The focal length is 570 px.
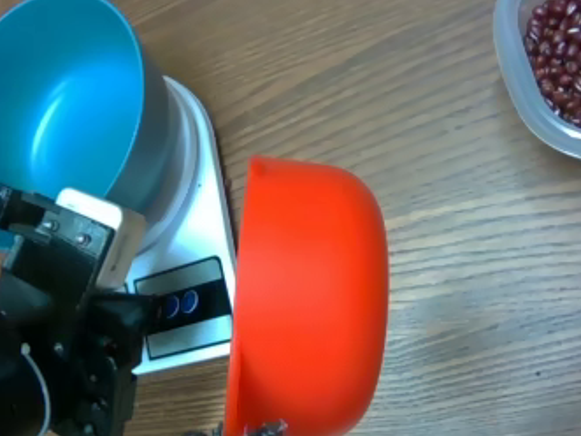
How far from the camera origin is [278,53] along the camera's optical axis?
41.0 centimetres

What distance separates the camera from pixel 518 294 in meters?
0.321

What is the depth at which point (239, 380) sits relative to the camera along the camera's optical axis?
0.097 metres

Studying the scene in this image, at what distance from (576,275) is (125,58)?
0.304 m

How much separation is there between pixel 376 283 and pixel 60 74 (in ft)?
1.204

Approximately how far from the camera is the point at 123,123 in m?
0.391

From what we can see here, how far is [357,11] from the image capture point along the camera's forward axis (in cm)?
39.6

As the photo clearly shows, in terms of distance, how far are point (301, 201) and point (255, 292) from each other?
2.0 cm

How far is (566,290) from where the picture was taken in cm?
31.3

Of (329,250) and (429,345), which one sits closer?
(329,250)

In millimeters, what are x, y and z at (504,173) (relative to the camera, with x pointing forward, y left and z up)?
(339, -121, 25)

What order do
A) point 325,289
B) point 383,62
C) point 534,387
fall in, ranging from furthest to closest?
point 383,62 > point 534,387 > point 325,289

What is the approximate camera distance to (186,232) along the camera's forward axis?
1.231 ft

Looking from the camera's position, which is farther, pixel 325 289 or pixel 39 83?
pixel 39 83

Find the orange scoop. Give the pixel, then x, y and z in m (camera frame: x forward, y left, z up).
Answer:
(306, 299), at (0.100, -0.003, -0.014)

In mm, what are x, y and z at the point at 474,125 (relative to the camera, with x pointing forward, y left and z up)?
(351, -108, 54)

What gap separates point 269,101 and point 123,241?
0.575 ft

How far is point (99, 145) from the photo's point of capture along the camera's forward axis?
39.6 centimetres
